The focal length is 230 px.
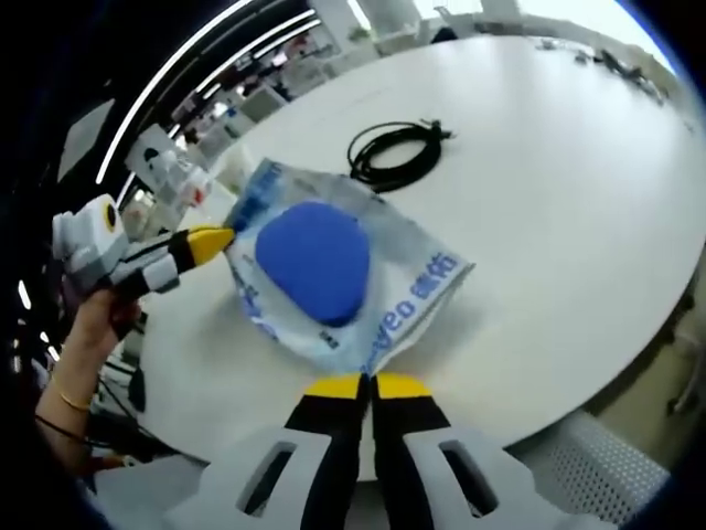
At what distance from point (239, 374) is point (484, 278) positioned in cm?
22.3

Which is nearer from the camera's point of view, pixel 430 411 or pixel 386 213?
pixel 430 411

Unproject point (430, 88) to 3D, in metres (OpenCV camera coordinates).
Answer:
(0.125, -0.337, 0.329)

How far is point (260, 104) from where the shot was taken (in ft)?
5.054

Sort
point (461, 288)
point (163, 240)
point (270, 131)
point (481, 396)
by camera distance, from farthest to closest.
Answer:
point (270, 131)
point (163, 240)
point (461, 288)
point (481, 396)

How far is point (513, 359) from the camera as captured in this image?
0.355 feet

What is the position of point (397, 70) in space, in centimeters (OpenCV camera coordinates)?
(9.8, -57.6, 49.0)

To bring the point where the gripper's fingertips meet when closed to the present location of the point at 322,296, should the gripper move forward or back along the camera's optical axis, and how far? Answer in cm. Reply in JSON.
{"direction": "forward", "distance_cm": 2.6}

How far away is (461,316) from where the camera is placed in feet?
0.446

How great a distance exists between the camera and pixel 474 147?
0.204 meters

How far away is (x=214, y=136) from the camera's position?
82.62 inches

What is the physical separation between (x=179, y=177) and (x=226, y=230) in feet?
0.714

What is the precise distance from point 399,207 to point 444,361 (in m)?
0.135

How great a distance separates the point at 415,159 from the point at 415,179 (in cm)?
2.2

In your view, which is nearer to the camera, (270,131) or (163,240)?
(163,240)

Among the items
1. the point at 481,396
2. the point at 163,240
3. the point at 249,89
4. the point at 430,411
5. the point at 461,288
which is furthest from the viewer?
the point at 249,89

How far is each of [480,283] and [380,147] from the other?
0.205 metres

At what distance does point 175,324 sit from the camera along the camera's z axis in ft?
0.958

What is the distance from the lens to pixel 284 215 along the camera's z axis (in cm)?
18.3

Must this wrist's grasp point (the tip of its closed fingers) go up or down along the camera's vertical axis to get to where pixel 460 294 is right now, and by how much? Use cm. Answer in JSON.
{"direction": "up", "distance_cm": 3.9}

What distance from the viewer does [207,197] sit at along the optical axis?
1.035ft

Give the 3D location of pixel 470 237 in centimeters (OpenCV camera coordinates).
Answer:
(7.8, -2.3, 15.9)

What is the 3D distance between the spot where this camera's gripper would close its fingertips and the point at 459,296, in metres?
0.065

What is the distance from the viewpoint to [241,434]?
5.93 inches

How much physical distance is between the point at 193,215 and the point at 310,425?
2.319 feet

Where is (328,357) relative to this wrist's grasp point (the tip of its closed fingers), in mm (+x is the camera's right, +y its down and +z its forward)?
(-34, 0, 12)

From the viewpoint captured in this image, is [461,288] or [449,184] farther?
[449,184]
